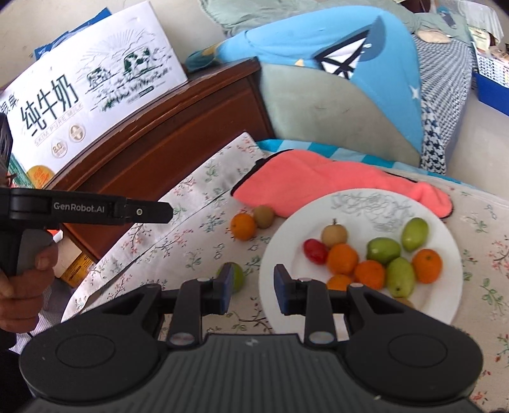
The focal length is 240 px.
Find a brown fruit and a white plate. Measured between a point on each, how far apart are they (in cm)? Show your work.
Brown fruit: at (264, 214), depth: about 29.6 cm
White plate: at (370, 214), depth: about 24.6 cm
Difference in the image plane: about 11.9 cm
Depth difference = 29.6 - 24.6 = 5.0 cm
Distance = sqrt(difference in the image plane^2 + depth difference^2) = sqrt(11.9^2 + 5.0^2) = 12.9 cm
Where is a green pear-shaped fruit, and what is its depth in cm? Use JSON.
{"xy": [382, 250], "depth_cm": 18.9}
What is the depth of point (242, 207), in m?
0.351
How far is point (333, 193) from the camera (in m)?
0.275
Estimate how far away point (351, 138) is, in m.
0.368
